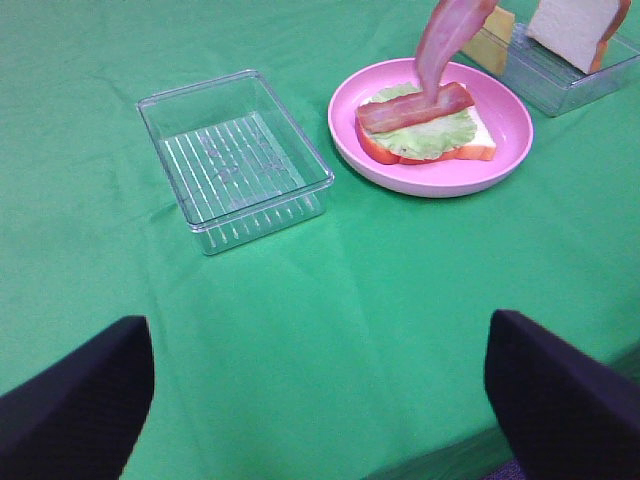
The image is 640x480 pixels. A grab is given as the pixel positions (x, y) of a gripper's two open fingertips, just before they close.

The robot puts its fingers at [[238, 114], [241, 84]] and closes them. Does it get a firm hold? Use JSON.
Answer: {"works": true}

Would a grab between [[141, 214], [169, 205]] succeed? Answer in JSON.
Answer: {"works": false, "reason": "finger_hits_object"}

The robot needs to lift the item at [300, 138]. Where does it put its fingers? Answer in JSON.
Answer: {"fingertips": [[262, 134], [298, 120]]}

